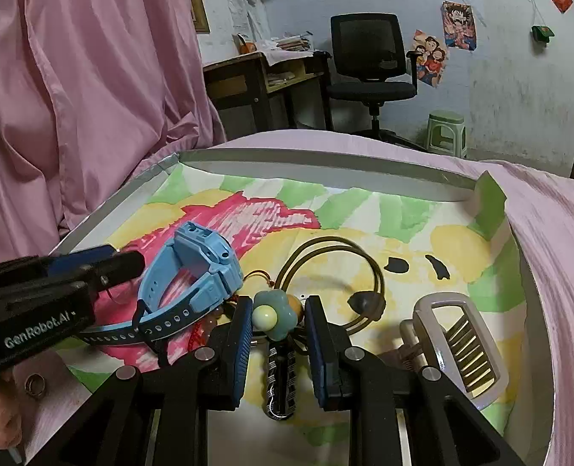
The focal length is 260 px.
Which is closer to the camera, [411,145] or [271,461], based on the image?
[271,461]

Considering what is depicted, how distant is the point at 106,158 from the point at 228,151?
50.9cm

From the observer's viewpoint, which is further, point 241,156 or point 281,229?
point 241,156

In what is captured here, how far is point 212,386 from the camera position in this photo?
6.4 cm

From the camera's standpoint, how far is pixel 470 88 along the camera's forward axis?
1.281 metres

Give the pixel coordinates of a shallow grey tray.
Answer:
[316,157]

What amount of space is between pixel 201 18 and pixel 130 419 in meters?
1.420

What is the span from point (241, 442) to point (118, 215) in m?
0.240

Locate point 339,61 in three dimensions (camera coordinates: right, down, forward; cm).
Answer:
(34.0, -108.3, 137.3)

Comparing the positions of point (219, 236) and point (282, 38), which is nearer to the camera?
point (219, 236)

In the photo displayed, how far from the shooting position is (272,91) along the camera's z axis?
0.831 meters

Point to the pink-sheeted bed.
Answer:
(548, 206)

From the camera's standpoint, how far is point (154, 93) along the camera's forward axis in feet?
2.076

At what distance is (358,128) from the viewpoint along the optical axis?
5.920ft

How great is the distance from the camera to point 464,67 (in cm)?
121.2

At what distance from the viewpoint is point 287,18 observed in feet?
4.556

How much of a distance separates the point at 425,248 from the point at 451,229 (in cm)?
3.8

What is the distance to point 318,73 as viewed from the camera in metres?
1.315

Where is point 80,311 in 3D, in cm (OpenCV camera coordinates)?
(-8.3, 3.2, 7.7)
